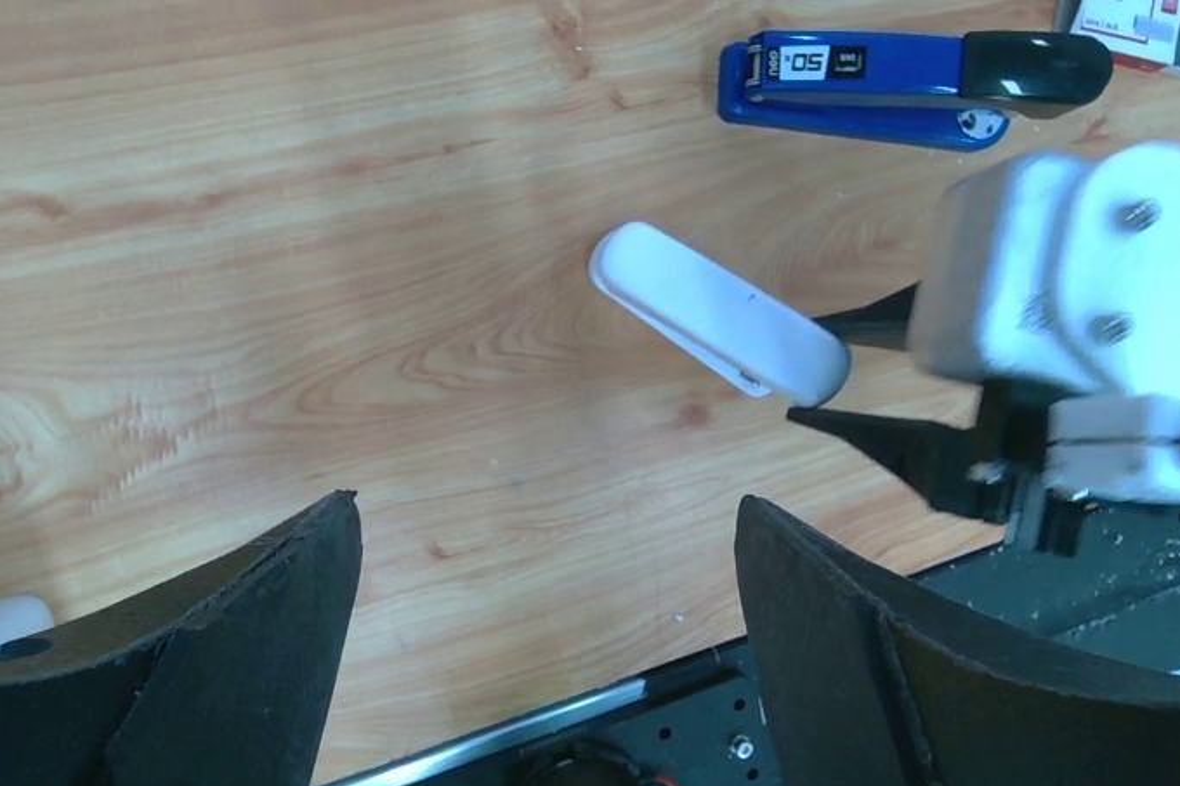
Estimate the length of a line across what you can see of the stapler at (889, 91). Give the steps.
Actual span ≈ 15.2 cm
Endpoints: (719, 91), (1101, 91)
Span in pixels = 1101 - 719 = 382 px
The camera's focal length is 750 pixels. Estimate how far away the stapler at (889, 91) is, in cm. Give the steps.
Depth = focal length × actual span / span in pixels = 750 × 15.2 / 382 = 29.8 cm
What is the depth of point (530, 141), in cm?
31.2
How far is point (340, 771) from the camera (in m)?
0.33
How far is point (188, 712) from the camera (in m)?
0.08
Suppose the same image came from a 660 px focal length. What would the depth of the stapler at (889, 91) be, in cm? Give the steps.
Depth = focal length × actual span / span in pixels = 660 × 15.2 / 382 = 26.3 cm
